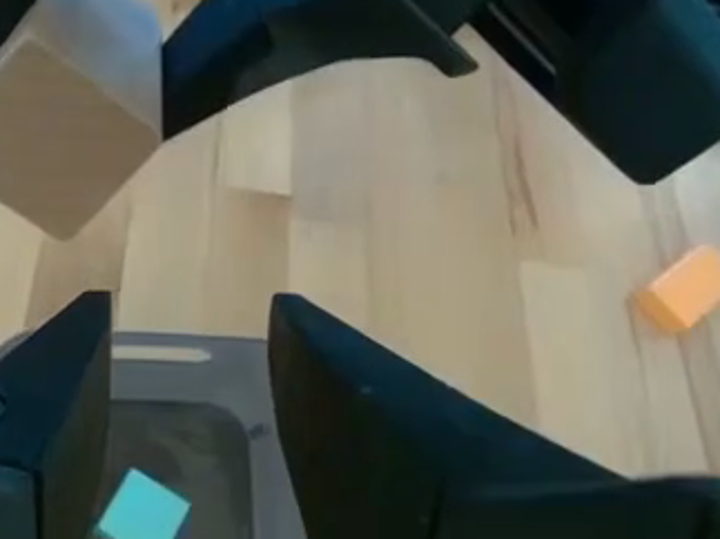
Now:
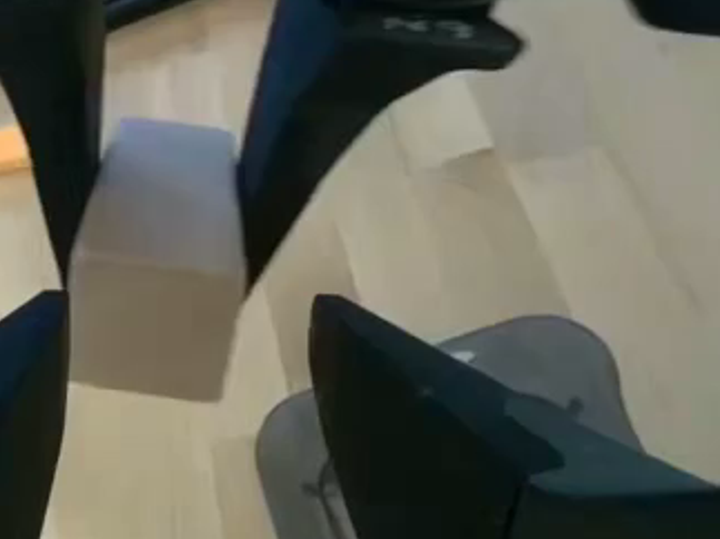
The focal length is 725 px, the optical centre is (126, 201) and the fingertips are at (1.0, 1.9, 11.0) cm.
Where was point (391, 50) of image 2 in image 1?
[397, 9]
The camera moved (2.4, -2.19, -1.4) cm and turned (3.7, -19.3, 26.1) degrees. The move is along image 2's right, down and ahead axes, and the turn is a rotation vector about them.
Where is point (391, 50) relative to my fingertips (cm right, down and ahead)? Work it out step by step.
Same point in image 1: (397, 9)
Lens distortion: small
With the camera's turn undone = (397, 9) rotated by (-3.7, 19.3, -26.1) degrees = (576, -148)
Shift in y = -148 - 50 = -198 px
Pixels from centre = -148 - 201 = -349 px
Depth = (focal length * move down - pixels from centre * move ahead) / shift = (725 * (-2.19) - (-349) * (-1.4)) / (-198) = (-1587.75 - 488.6) / (-198) = -2076.35 / (-198) = 10.5 cm
Right of the camera = (x - centre x) * depth / focal length = (391 - 126) * 10.5 / 725 = 3.8 cm
Down from the camera = (y - centre y) * depth / focal length = (50 - 201) * 10.5 / 725 = -2.2 cm
Offset = (right, down, depth) - fingertips = (3.8, -2.2, 10.5) - (1.0, 1.9, 11.0) = (2.8, -4.1, -0.5) cm
Between the fingers? no
